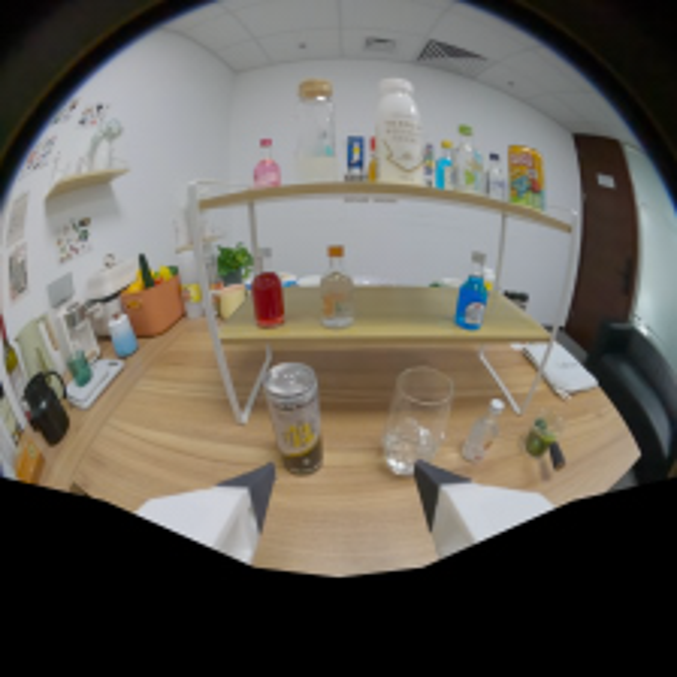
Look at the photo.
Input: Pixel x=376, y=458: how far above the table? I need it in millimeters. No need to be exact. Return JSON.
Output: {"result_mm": 0}
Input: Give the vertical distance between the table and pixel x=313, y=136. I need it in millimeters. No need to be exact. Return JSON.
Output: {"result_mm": 384}
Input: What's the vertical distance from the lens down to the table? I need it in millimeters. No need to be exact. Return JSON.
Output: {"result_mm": 300}
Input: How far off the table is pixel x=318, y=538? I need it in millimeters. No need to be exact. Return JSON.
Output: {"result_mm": 0}
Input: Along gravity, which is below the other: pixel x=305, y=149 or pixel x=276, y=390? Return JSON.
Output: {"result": "pixel x=276, y=390"}
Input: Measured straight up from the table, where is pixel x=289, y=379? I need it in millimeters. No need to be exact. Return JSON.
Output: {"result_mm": 144}
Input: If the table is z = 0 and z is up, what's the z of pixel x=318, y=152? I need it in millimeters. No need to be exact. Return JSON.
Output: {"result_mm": 364}
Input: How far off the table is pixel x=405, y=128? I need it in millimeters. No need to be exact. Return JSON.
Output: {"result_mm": 397}
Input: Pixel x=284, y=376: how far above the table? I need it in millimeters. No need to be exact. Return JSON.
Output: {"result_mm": 145}
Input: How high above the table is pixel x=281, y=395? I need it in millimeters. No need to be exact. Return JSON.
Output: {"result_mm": 140}
